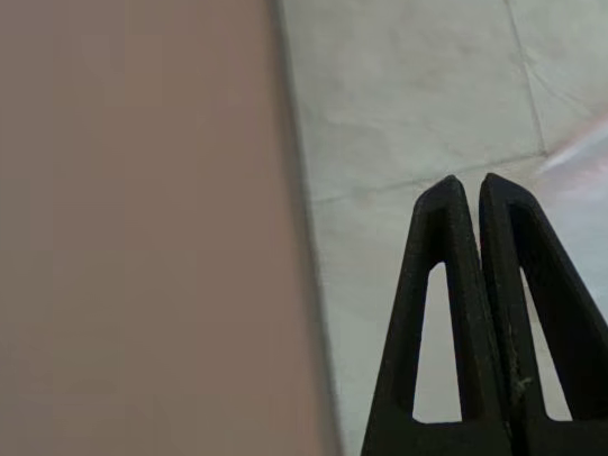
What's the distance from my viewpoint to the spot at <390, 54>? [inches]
Approximately 37.7 in

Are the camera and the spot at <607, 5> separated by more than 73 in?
No

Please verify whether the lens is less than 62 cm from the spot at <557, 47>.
No

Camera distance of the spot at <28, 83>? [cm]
Approximately 42.2 cm

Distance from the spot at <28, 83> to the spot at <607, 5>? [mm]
Approximately 728 mm

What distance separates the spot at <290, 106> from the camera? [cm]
Approximately 97.1 cm

